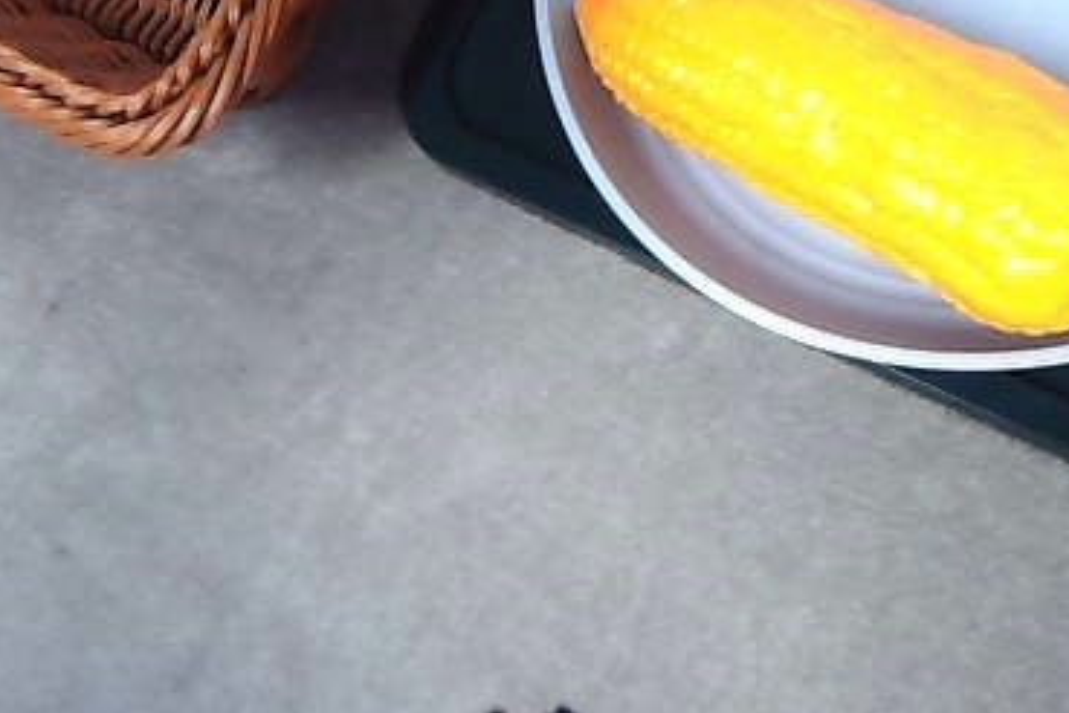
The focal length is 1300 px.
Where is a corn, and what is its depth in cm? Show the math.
Pixel: (960, 163)
Edges: (814, 219), (929, 24)
Apparent span = √((929 − 814)² + (219 − 24)²) = 226 px
Physical span ≈ 4.6 cm
Depth = focal length × physical span ÷ apparent span = 1300 × 4.6 ÷ 226 = 26.5 cm
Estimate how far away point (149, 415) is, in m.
0.35
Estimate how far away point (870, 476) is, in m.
0.29
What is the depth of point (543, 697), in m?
0.30
